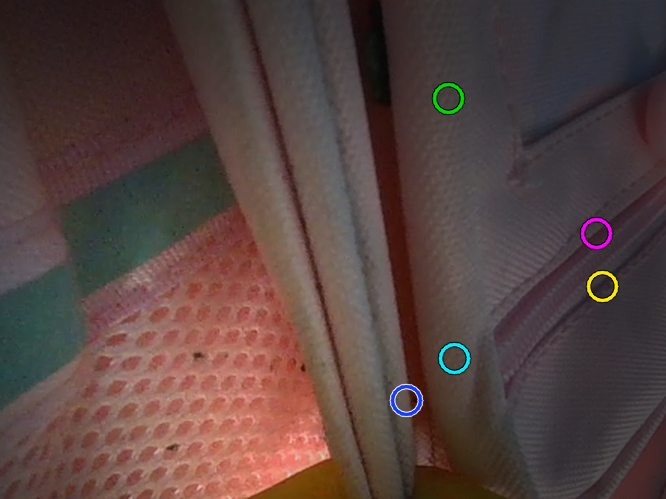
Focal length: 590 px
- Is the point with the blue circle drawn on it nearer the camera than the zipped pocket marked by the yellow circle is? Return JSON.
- {"result": true}
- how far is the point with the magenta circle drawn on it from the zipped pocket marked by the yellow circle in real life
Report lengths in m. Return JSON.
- {"result_m": 0.011}
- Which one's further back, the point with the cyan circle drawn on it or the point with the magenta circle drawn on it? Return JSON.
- {"result": "point with the magenta circle drawn on it"}
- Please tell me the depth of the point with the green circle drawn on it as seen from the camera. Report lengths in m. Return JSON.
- {"result_m": 0.072}
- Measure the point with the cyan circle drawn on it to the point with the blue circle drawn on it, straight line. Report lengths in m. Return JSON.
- {"result_m": 0.009}
